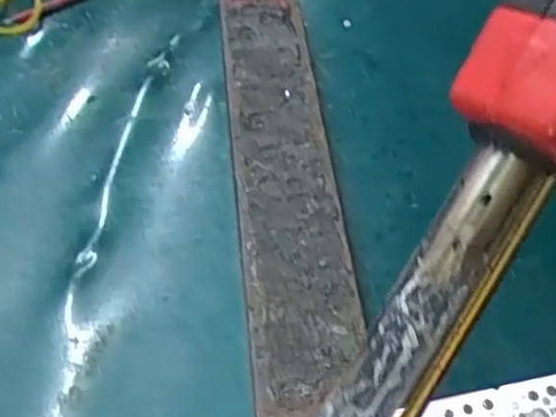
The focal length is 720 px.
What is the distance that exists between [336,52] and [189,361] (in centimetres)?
14.6

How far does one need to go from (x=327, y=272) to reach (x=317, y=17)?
137mm

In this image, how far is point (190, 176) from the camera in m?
0.25

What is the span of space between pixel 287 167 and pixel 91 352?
8.0 cm

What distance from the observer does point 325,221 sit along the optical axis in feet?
0.70

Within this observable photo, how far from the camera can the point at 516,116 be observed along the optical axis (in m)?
0.13

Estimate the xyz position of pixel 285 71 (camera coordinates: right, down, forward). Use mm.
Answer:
(3, -49, 255)

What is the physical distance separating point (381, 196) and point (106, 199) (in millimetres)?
93

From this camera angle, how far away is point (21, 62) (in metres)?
0.28

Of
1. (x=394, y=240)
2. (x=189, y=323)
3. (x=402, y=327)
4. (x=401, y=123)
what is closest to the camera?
(x=402, y=327)

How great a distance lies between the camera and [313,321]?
191 mm

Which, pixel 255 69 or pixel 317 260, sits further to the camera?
pixel 255 69

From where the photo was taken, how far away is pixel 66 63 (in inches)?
10.98

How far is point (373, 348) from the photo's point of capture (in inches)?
5.64

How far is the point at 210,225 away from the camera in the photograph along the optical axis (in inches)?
9.18

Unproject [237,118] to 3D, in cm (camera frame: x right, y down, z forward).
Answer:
(-1.4, -3.0, 23.9)

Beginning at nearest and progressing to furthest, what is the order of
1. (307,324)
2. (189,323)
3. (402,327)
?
(402,327)
(307,324)
(189,323)

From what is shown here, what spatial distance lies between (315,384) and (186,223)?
77mm

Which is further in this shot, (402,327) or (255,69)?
(255,69)

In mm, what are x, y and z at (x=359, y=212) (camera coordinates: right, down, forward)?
(27, 1, 240)

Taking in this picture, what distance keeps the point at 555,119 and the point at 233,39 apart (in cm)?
16.0

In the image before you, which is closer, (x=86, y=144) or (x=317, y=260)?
(x=317, y=260)

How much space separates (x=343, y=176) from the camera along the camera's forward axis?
0.818 feet
